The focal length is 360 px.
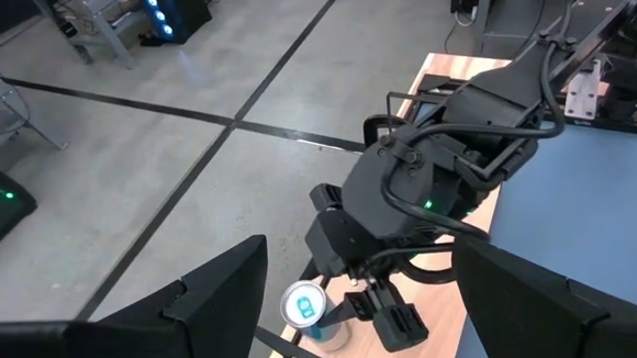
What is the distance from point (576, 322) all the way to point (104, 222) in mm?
2291

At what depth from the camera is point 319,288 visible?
397mm

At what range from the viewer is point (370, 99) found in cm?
217.7

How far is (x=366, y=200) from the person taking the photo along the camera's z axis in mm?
263

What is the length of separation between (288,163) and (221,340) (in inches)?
75.24

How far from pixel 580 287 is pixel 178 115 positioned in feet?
8.741

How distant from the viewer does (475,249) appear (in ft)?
0.301

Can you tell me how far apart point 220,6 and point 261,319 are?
3.178 m

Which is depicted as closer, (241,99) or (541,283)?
(541,283)

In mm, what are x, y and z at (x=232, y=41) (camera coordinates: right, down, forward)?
(-720, -1150, 3013)

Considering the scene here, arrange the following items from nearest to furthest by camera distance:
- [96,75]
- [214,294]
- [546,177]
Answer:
[214,294] → [546,177] → [96,75]

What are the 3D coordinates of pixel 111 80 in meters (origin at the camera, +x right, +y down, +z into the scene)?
(-1.722, -0.817, 3.002)

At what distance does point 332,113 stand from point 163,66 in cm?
167.6

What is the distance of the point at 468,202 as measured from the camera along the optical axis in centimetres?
28.8

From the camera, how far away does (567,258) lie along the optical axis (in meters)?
0.529

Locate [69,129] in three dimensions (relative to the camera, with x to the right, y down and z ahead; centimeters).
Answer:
(-185.4, -37.1, 268.2)

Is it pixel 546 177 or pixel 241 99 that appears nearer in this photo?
pixel 546 177

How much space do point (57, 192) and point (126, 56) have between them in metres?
1.273

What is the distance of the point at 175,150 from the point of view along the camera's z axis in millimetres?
2248

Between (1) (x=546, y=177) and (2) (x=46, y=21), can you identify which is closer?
(1) (x=546, y=177)

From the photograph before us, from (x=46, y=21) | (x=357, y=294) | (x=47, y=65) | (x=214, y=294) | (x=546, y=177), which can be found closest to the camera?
(x=214, y=294)

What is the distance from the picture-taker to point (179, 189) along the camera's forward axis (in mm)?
2020

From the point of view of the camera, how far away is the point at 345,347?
0.469 meters
